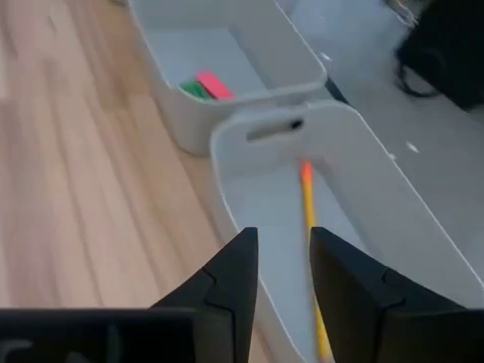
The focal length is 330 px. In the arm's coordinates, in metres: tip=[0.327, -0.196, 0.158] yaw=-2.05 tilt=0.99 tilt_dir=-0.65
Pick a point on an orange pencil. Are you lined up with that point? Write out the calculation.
Orange pencil: pixel (310, 218)
Spot straight below the gripper: (216, 332)
Error right in the image ~ 0.075 m
Error up in the image ~ 0.098 m
Image right, in the arm's axes = (cos(yaw), sin(yaw)) = (cos(-2.05), sin(-2.05)) = (-0.461, -0.887)
Image up, in the arm's axes = (-sin(yaw), cos(yaw)) = (0.887, -0.461)
Move = error right * image right + error up * image up = 0.075 * (-0.461, -0.887) + 0.098 * (0.887, -0.461) = (0.052, -0.112) m
New position = tip + move = (0.327, -0.196) + (0.052, -0.112) = (0.379, -0.308) m
Distance to move = sqrt(0.052**2 + (-0.112)**2) = 0.123 m
Lined up (within 0.02 m)? 0.123 >= 0.02, so no
